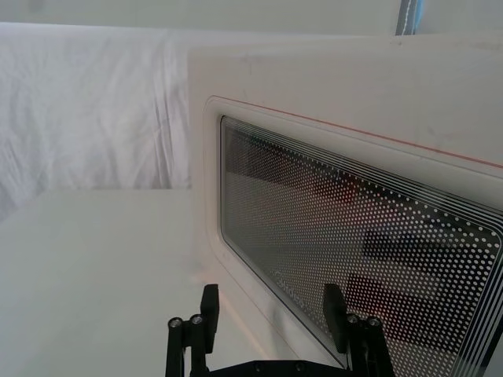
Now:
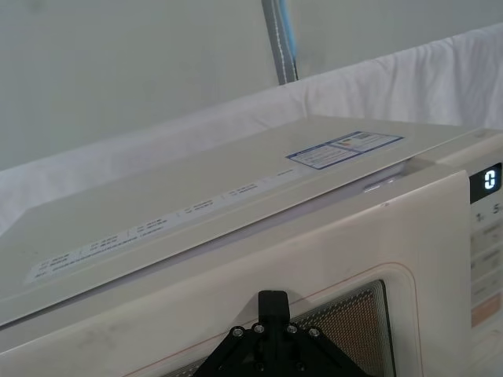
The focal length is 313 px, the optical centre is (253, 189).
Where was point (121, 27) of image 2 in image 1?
out of view
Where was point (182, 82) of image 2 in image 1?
[315, 19]
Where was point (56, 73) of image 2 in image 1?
out of view
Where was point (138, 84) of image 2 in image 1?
[281, 10]
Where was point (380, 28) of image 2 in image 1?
out of view
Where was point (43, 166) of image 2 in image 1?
[214, 34]
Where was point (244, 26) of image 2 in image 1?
out of view
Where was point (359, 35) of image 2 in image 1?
[483, 27]
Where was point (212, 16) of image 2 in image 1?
out of view
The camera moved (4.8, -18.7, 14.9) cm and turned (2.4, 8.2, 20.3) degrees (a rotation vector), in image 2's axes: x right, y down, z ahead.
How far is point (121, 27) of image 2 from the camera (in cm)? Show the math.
In image 1: out of view, so can't triangulate
Depth by eye ≈ 65.8 cm
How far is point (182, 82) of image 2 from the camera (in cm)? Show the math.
In image 1: (315, 19)
Lens distortion: small
With the camera's turn undone = (315, 19) rotated by (-2.4, -8.2, -20.3) degrees = (211, 33)
Disparity in y = 33 - 82 = -49 px
Pixels from centre = 33 - 189 = -156 px
Depth = (focal length · move down - pixels from centre · move ahead) / disparity = (313 · (-18.7) - (-156) · 14.9) / (-49) = (-5853.1 - (-2324.4)) / (-49) = -3528.7 / (-49) = 72.0 cm
